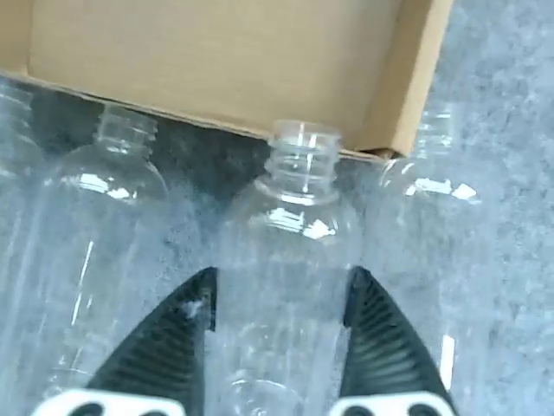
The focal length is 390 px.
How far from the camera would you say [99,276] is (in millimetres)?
160

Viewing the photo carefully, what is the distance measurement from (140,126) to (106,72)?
0.038 metres

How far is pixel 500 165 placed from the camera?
147 millimetres

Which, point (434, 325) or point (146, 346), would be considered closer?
point (146, 346)

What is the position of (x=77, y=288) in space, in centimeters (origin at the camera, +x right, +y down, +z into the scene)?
(-8.6, 3.3, 16.1)

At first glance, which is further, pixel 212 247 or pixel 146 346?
pixel 212 247

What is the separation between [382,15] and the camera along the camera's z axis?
14.5 centimetres

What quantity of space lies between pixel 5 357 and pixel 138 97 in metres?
0.124

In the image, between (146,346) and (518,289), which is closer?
(146,346)

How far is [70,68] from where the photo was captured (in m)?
0.154

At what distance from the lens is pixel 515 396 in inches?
6.10

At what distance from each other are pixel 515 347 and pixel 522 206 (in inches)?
2.18

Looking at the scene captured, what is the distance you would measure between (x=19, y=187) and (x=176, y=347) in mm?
115

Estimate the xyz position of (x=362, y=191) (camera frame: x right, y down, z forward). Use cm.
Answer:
(2.9, -0.6, 15.1)

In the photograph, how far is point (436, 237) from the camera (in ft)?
0.495

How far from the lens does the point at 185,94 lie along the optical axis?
0.496 ft

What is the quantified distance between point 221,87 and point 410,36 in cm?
7.0

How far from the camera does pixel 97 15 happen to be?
0.151 metres

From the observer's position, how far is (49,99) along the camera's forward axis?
6.16 inches

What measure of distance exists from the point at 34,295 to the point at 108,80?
0.093 meters

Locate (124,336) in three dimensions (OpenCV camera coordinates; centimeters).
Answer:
(-6.7, 5.3, 16.1)
